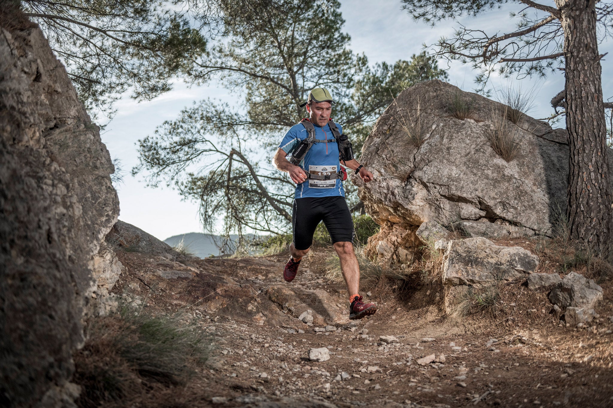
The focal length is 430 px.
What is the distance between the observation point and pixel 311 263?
26.6 feet

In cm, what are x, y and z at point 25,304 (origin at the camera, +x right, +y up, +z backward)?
(-146, -52, -224)

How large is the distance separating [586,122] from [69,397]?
251 inches

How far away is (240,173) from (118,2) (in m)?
5.54

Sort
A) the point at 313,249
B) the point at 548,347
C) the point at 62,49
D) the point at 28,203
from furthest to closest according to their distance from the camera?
the point at 313,249, the point at 62,49, the point at 548,347, the point at 28,203

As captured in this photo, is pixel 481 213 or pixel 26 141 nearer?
pixel 26 141

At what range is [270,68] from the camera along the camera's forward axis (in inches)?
448

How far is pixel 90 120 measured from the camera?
4824 millimetres

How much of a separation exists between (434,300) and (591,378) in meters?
2.34

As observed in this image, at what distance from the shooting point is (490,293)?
190 inches

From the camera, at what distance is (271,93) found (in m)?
11.8

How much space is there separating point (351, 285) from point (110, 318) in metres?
2.54

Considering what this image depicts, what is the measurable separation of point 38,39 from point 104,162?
126cm

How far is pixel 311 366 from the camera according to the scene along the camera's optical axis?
3.93 m

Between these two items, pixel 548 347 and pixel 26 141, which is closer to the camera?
pixel 26 141

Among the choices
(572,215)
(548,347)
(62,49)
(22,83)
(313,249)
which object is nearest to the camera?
(22,83)

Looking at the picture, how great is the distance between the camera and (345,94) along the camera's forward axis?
38.3 ft

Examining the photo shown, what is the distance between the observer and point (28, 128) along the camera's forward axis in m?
3.02

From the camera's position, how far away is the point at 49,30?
6.26 m

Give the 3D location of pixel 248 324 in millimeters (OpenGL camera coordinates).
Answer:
(-666, -1391, -4980)

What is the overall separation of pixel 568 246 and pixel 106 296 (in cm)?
534

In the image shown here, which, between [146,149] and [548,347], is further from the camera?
[146,149]

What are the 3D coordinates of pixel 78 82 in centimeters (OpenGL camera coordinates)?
(-371, 197, -704)
